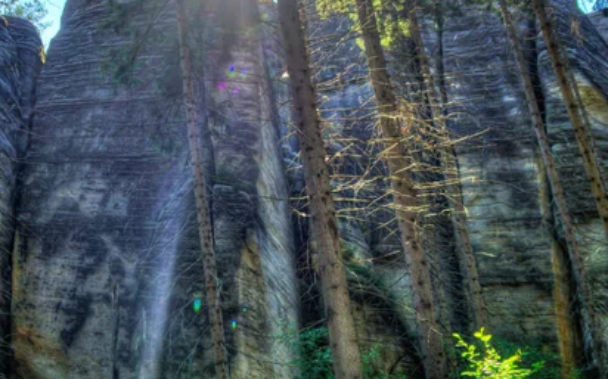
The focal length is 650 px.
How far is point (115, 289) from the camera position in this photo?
48.3 ft

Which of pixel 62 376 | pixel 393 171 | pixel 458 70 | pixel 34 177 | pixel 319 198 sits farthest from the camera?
pixel 458 70

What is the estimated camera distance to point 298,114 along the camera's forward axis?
8.96 meters

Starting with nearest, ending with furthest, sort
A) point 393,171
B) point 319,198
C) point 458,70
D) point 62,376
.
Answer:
point 319,198 → point 393,171 → point 62,376 → point 458,70

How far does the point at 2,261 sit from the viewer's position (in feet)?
49.3

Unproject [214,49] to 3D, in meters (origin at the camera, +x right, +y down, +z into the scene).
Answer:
(-2.50, -3.90, 18.14)

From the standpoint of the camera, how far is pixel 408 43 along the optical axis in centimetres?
2134

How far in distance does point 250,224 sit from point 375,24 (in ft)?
17.0

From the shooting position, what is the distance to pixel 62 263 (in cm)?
1522

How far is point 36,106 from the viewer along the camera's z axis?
58.6 feet

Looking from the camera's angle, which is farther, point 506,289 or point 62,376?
point 506,289

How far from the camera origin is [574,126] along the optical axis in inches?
531

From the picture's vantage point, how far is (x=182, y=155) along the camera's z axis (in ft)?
53.8

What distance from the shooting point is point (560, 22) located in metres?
22.2

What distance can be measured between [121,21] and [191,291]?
5746 mm

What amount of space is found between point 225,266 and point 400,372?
19.9 feet

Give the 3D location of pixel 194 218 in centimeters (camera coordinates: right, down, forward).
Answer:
(-252, 67, 1470)

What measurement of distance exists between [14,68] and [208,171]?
764 cm

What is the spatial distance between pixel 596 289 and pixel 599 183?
5.27 m

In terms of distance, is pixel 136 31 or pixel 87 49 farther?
pixel 87 49

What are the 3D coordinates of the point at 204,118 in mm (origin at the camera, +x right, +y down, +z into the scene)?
(-2470, -1749, 16028)

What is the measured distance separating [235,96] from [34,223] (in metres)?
6.13

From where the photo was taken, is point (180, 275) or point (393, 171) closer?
point (393, 171)
